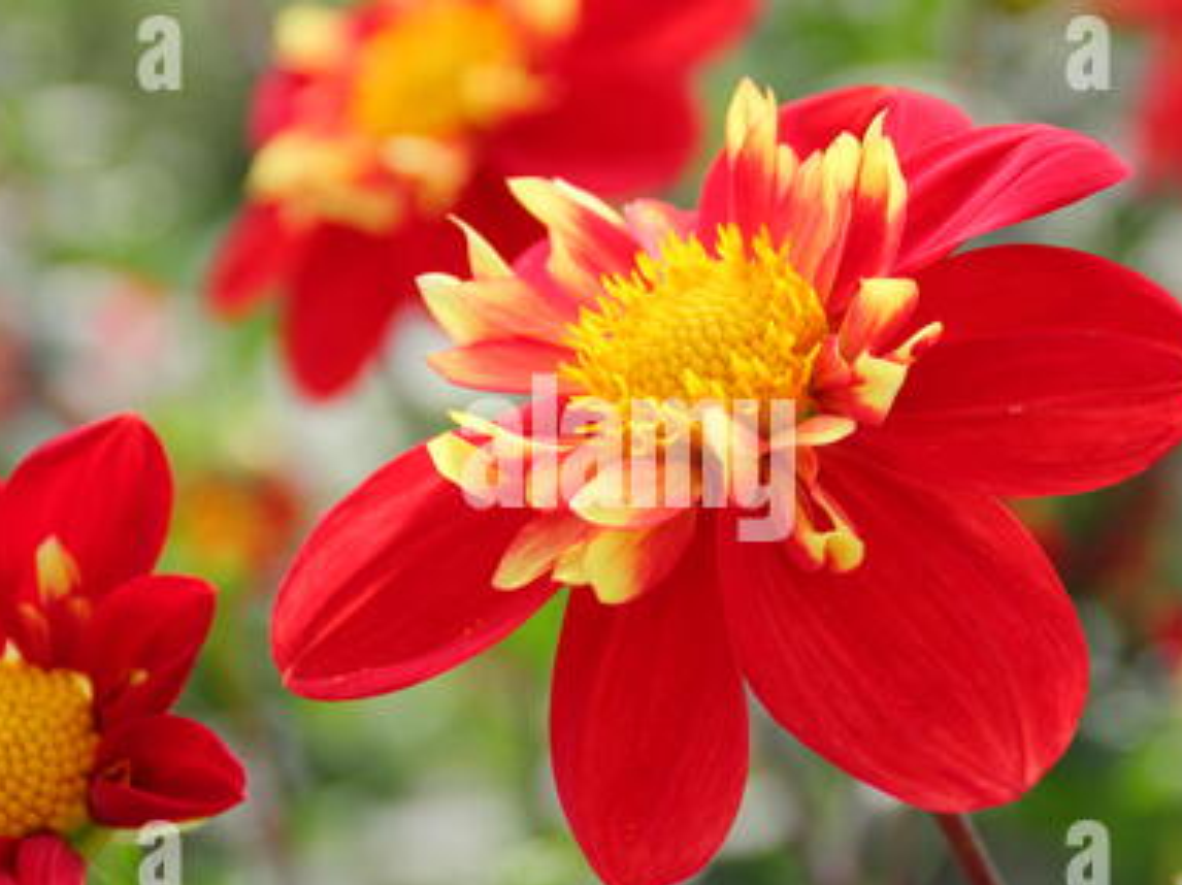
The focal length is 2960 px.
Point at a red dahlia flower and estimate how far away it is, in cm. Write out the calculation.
Location: (861, 465)
Endpoints: (323, 697), (1121, 270)
Size in pixels = √((1121 − 323)² + (697 − 270)²) = 905 px
Actual size ≈ 9.0 cm
Distance from the camera = focal length × actual size / size in pixels = 2960 × 9.0 / 905 = 29.4 cm
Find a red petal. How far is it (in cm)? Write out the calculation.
Location: (914, 645)
Endpoints: (725, 533), (1072, 734)
Size in pixels = √((1072 − 725)² + (734 − 533)²) = 401 px
Actual size ≈ 3.9 cm
Distance from the camera = focal length × actual size / size in pixels = 2960 × 3.9 / 401 = 28.8 cm
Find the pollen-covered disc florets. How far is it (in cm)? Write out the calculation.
Location: (700, 326)
Endpoints: (570, 345), (821, 307)
Size in pixels = √((821 − 570)² + (345 − 307)²) = 254 px
Actual size ≈ 2.6 cm
Distance from the camera = focal length × actual size / size in pixels = 2960 × 2.6 / 254 = 30.3 cm
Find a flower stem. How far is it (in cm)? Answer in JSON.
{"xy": [979, 871], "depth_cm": 29.6}
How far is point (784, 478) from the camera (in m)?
0.290
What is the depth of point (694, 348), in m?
0.301
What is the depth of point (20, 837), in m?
0.306
